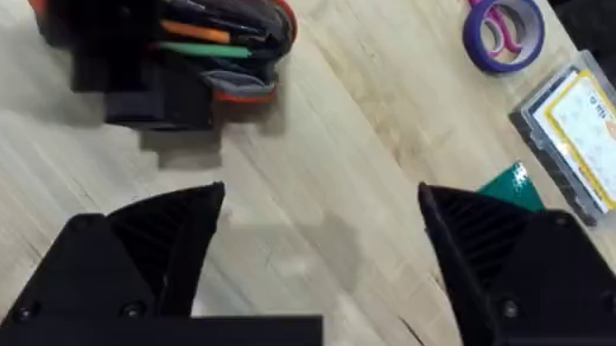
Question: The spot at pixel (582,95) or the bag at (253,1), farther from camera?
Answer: The spot at pixel (582,95)

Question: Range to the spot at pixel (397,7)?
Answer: 50.6 centimeters

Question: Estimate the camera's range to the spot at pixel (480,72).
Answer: 53.5 centimeters

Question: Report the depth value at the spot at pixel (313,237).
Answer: 46.9 centimeters

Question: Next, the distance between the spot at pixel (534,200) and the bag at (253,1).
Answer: 42.2 centimeters

